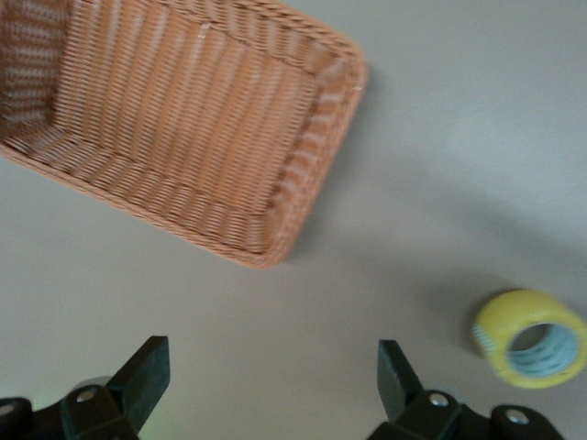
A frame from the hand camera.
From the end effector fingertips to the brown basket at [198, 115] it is 312 mm.
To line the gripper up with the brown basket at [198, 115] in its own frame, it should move 99 mm left and 163 mm up.
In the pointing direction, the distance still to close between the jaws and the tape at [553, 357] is 262 mm.
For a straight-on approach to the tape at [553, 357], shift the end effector 328 mm right and 127 mm down.
